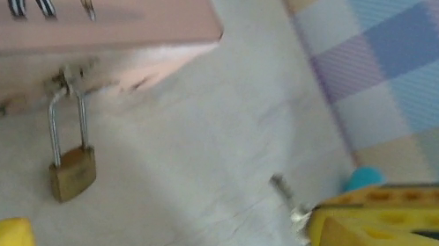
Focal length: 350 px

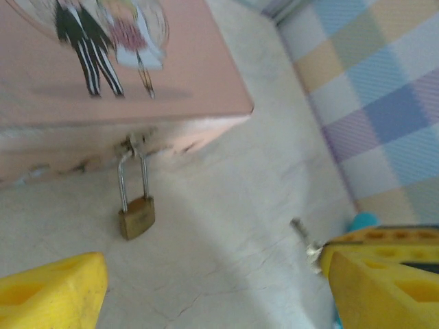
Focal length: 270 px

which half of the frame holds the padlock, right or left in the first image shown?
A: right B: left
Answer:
B
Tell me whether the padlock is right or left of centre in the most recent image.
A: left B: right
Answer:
A
